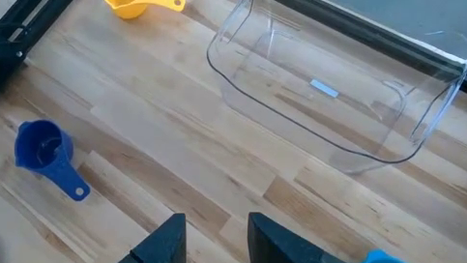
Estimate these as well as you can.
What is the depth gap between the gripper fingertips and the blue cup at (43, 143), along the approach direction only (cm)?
36.8

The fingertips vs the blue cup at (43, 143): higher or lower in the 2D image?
lower

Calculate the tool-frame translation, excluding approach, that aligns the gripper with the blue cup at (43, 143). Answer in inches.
left by 9.3, then down by 2.8

